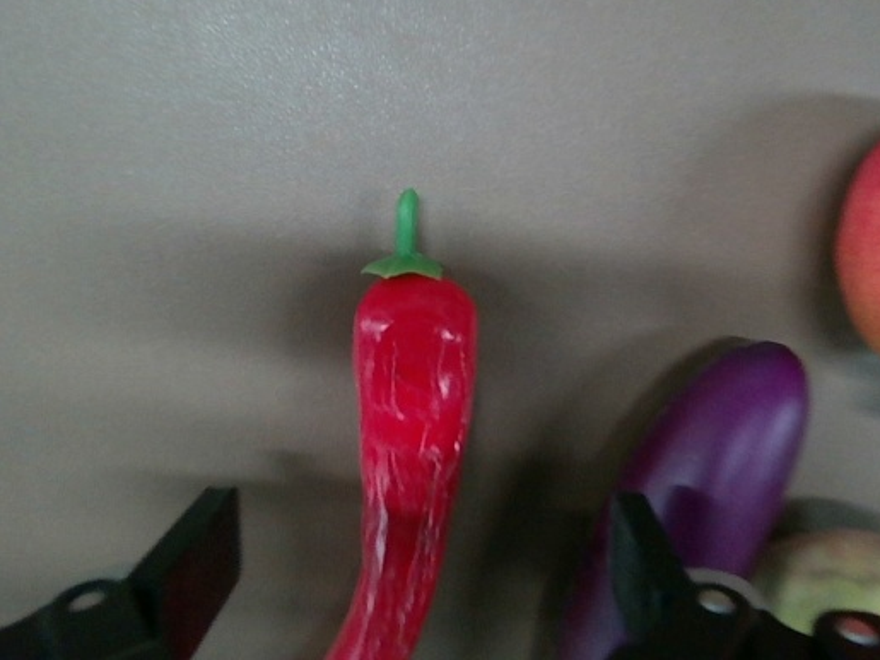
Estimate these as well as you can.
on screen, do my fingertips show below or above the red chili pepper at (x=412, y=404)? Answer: below
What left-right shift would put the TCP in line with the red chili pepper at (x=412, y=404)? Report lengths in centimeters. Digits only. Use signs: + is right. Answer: -0.3
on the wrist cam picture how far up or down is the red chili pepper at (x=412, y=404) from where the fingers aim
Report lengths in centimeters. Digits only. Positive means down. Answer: -2.6
